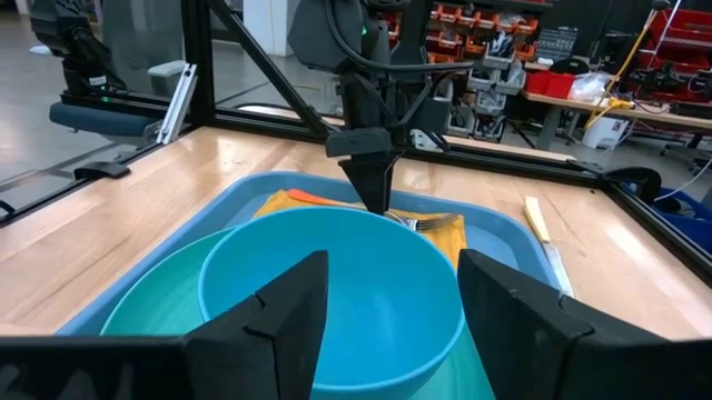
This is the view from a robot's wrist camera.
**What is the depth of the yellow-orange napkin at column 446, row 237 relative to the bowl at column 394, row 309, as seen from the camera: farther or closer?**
farther

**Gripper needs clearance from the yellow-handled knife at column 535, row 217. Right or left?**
left

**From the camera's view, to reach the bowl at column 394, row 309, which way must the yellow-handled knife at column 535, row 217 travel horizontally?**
left

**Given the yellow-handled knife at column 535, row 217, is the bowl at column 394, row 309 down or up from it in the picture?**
down

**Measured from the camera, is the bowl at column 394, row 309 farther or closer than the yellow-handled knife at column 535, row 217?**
closer

